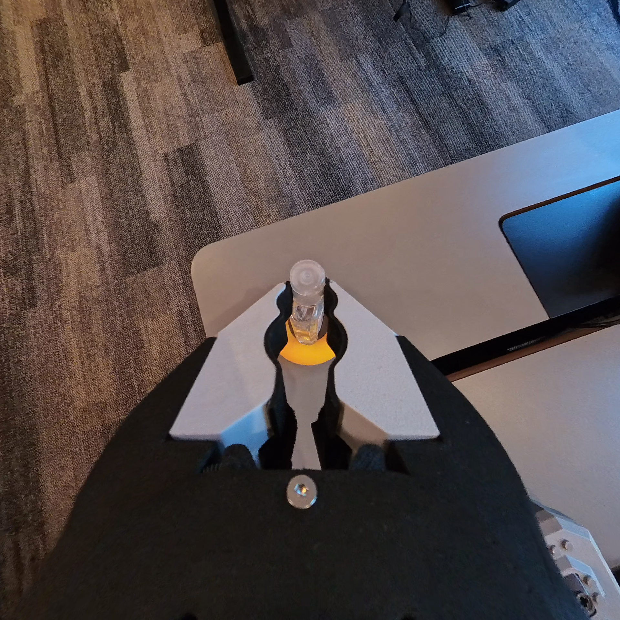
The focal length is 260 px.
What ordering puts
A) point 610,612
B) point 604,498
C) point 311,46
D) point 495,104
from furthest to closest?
point 311,46 > point 495,104 > point 604,498 > point 610,612

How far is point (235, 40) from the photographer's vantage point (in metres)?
1.163

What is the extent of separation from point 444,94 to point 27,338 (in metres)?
1.930

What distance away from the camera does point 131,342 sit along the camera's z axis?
95.1 centimetres

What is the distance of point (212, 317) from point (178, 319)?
84.2cm

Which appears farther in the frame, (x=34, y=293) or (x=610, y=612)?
(x=34, y=293)

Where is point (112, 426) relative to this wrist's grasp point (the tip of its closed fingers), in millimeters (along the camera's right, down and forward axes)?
(-679, 416, 741)

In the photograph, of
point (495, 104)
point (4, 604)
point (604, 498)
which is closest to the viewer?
point (604, 498)

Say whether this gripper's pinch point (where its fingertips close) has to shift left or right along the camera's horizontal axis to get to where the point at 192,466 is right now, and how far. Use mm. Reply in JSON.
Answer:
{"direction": "left", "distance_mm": 25}

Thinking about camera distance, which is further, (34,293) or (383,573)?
(34,293)

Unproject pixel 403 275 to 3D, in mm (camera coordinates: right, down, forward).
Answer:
(80, -29, 223)

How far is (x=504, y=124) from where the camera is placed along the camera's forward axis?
1.067 m

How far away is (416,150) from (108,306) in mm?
1357

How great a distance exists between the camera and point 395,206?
0.776 ft

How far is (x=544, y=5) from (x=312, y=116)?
119.6 centimetres

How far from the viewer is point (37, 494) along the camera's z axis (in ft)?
2.823

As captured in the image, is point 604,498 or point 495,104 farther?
point 495,104

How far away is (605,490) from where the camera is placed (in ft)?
0.601

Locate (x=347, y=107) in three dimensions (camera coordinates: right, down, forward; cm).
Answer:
(16.3, -86.9, 111.7)

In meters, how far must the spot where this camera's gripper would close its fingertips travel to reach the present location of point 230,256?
0.111

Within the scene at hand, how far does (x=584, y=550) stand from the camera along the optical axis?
0.149 meters

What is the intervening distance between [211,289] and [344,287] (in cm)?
11.5

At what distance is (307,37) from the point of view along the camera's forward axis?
1207mm

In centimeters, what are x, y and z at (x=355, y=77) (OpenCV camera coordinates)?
(19.9, -102.6, 114.9)

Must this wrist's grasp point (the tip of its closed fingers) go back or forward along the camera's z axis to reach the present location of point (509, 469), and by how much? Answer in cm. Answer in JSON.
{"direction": "back", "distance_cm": 9.6}

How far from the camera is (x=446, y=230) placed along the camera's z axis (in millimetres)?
229

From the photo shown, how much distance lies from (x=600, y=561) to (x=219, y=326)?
28.4 centimetres
